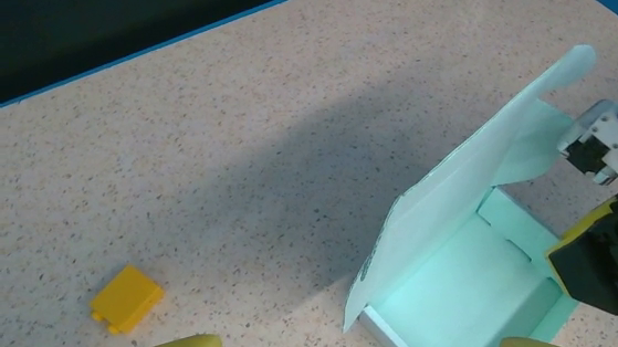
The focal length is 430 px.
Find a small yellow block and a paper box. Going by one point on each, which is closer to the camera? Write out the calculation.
Small yellow block: pixel (131, 294), depth ≈ 30.7 cm
Paper box: pixel (456, 279), depth ≈ 35.5 cm
Comparison: 30.7 < 35.5
Answer: small yellow block
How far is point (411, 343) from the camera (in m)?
0.33
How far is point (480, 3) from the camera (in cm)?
55.0
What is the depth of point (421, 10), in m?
0.53
